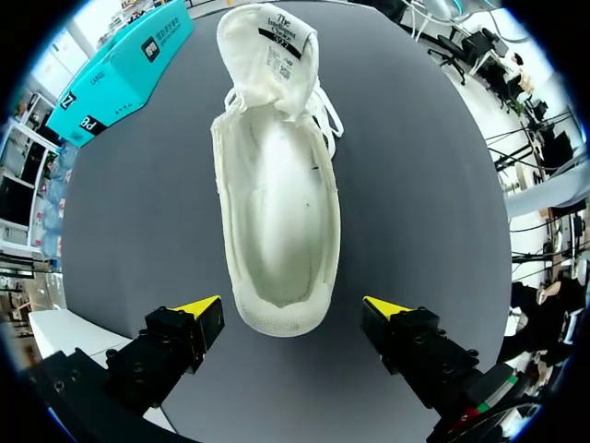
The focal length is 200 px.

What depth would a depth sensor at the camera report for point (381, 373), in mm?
172 mm
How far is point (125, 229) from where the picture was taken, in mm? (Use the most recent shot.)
201 mm
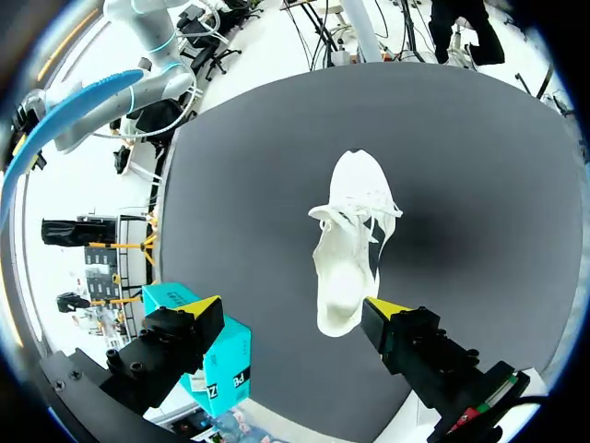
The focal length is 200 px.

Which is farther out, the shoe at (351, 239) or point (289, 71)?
point (289, 71)
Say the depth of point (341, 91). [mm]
356 mm
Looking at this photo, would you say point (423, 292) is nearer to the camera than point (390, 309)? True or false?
false
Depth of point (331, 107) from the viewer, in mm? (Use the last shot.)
369 mm
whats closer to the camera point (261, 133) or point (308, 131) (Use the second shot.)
point (308, 131)
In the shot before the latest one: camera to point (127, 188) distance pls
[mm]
211 mm
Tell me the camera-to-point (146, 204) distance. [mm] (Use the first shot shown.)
206 mm
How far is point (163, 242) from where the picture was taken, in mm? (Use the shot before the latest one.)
198 mm
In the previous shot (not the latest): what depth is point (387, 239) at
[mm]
198 mm
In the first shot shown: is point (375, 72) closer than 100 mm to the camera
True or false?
false
